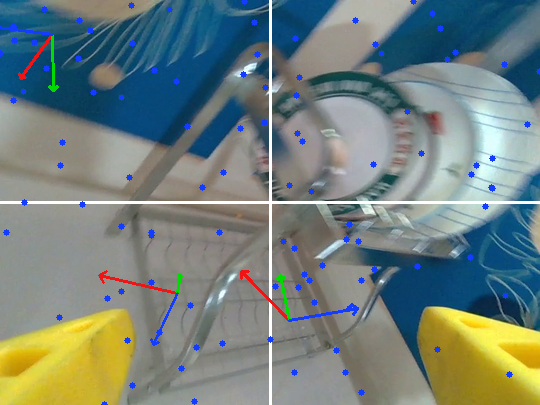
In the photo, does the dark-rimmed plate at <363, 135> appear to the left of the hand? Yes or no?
no
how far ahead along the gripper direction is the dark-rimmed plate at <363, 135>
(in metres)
The dark-rimmed plate at <363, 135> is 0.29 m ahead.
